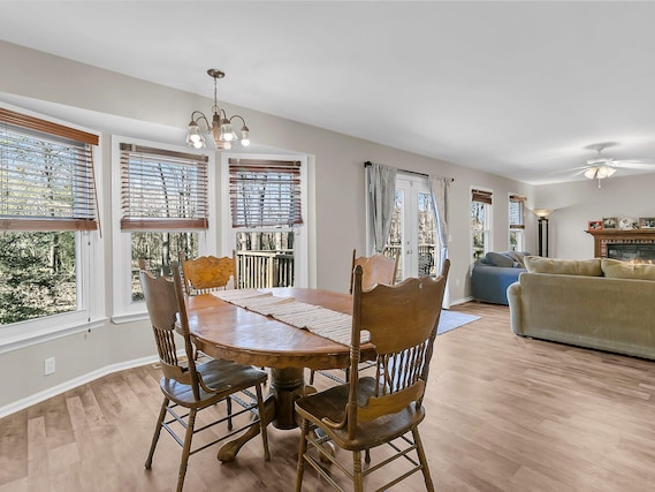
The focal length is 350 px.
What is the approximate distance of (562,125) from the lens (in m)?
3.87

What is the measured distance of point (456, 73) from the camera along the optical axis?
105 inches

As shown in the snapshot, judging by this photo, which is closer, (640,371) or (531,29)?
(531,29)

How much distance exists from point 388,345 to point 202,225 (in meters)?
2.74

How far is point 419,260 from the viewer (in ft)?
18.4

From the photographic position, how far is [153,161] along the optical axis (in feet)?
10.9

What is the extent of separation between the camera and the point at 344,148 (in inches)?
169

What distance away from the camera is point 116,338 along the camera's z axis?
3125 mm

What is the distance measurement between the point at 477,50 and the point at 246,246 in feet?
9.22

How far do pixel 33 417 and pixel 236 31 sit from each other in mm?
2758

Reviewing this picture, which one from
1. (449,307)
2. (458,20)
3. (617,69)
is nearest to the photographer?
(458,20)

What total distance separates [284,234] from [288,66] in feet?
6.23

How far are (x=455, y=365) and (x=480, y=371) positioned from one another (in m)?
0.22

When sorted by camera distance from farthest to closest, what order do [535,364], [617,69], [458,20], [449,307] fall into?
[449,307], [535,364], [617,69], [458,20]

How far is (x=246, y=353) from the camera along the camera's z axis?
141 cm

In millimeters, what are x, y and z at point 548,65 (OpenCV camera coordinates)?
(1613, -1317, 2521)

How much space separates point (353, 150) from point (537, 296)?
2.70m

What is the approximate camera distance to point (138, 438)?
2114 mm

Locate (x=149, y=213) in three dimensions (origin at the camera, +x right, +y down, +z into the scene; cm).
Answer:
(-161, -29, 329)

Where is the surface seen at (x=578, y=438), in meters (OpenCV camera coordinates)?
(1.46, 1.12, 2.01)

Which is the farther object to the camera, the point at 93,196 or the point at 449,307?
the point at 449,307

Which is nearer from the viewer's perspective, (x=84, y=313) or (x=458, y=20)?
(x=458, y=20)

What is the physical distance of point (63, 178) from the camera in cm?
281
